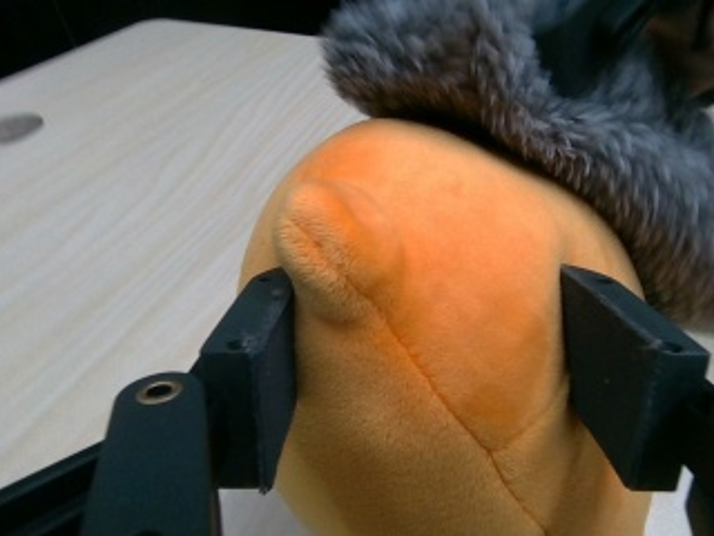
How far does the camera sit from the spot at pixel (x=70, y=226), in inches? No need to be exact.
11 in
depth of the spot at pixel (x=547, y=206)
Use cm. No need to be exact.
10 cm
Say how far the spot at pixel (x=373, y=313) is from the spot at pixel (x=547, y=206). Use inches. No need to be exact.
2 in
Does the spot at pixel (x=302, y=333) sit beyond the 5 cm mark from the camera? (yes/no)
Yes
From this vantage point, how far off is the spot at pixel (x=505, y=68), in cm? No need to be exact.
10 cm
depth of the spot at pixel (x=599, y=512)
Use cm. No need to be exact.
9 cm
